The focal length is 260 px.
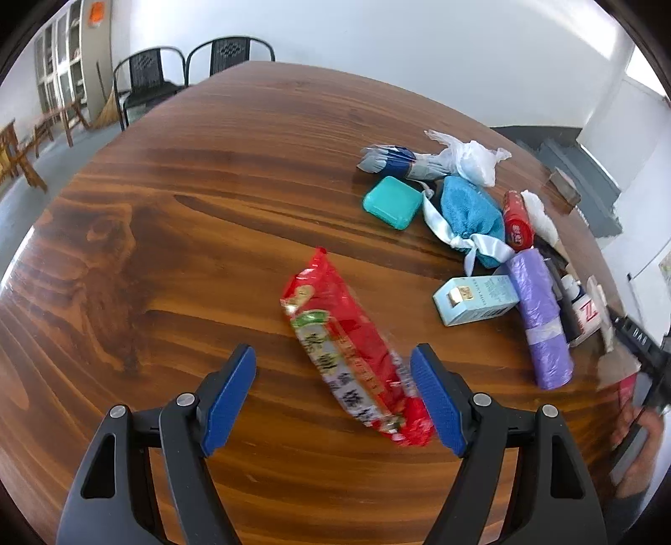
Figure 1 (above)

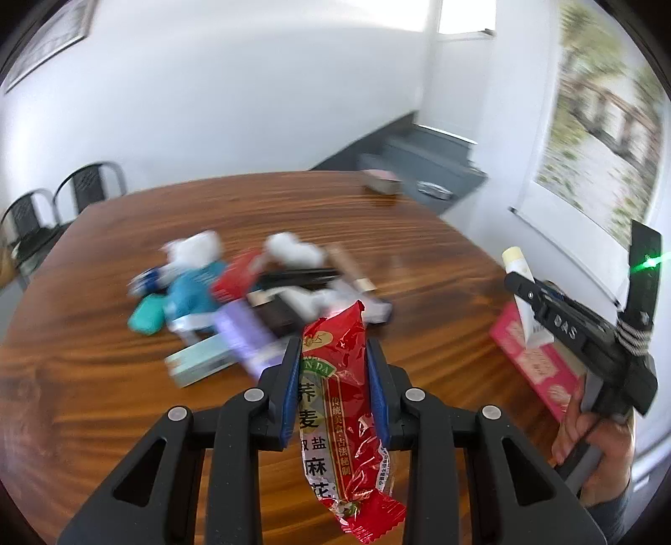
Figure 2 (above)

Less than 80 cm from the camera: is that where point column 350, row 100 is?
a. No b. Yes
a
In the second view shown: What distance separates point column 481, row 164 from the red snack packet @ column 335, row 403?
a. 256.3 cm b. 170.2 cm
b
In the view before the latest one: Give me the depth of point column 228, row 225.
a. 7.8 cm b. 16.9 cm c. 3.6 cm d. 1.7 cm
b
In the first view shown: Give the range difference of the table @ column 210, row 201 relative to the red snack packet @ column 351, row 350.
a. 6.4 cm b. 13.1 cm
a
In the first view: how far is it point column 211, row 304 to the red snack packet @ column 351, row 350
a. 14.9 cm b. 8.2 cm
b
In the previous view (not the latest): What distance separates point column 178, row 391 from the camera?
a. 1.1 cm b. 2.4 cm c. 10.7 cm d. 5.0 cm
c
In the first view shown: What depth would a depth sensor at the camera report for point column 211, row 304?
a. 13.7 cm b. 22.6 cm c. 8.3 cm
a
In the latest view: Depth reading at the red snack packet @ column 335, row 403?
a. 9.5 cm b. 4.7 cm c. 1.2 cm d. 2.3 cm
a
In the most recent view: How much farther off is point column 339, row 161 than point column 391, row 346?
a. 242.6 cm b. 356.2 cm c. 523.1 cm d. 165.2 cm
d
